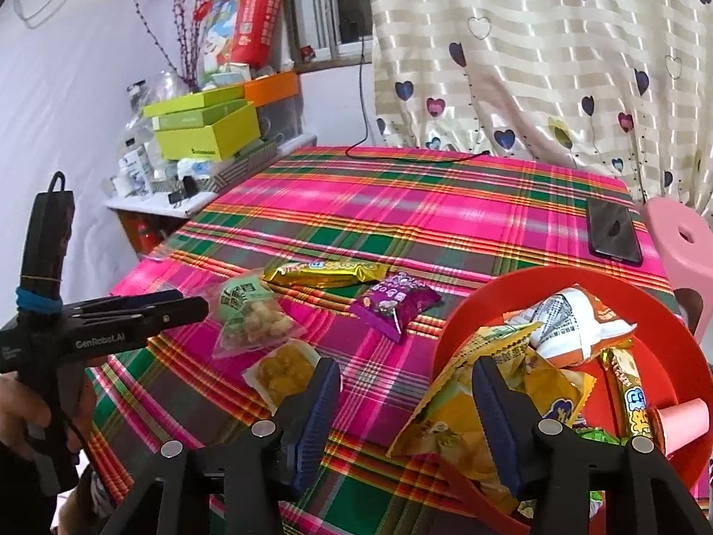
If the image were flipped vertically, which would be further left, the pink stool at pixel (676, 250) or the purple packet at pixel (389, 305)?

The purple packet.

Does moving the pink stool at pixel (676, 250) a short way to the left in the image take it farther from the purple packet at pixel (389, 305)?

No.

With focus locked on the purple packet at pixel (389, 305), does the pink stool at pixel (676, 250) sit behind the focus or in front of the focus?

Behind the focus.

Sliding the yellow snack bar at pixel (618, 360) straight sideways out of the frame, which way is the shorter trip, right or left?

Right.

